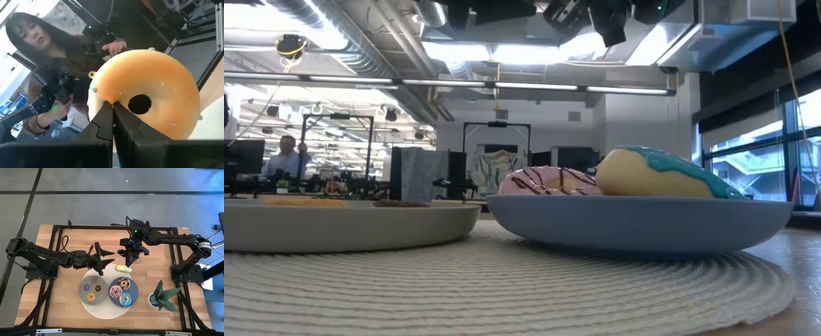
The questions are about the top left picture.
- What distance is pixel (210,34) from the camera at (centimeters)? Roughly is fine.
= 66
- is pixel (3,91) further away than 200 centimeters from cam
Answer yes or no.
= Yes.
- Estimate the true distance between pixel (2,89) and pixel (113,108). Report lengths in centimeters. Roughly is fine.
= 317
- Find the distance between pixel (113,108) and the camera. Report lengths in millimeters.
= 89
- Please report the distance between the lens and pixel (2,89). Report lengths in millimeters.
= 2555
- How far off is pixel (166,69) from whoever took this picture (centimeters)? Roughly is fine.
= 11
